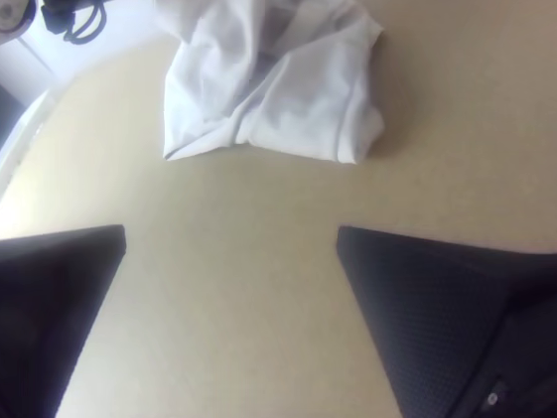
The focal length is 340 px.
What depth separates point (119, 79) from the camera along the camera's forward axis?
1.979 feet

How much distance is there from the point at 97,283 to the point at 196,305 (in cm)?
21.3

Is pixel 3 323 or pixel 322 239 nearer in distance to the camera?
pixel 3 323

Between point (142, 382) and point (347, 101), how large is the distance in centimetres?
31.0

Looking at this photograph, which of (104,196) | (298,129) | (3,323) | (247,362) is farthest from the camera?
(104,196)

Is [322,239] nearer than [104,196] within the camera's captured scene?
Yes

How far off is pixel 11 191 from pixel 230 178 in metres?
0.633

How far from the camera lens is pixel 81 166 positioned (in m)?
0.498

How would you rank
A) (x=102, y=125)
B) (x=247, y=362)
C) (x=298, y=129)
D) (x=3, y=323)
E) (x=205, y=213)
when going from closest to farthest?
(x=3, y=323) < (x=247, y=362) < (x=298, y=129) < (x=205, y=213) < (x=102, y=125)

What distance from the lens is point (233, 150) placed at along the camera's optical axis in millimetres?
361

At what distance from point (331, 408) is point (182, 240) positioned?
0.213 metres

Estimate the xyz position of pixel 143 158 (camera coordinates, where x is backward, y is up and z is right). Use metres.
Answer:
(-0.426, 0.064, -0.179)

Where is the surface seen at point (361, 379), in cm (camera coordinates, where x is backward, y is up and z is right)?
(-20.7, -11.8, 5.9)

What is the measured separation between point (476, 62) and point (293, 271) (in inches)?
10.36

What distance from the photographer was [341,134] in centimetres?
27.2

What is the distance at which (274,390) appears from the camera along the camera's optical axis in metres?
0.227

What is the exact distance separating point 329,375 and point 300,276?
0.269ft

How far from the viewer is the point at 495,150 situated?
234 mm

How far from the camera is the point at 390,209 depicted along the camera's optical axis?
10.13 inches

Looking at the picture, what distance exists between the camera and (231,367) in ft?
0.814

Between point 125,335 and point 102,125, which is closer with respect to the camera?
point 125,335

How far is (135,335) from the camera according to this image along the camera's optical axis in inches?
11.69

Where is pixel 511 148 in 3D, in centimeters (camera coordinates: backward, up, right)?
(-22.7, 3.8, 19.2)
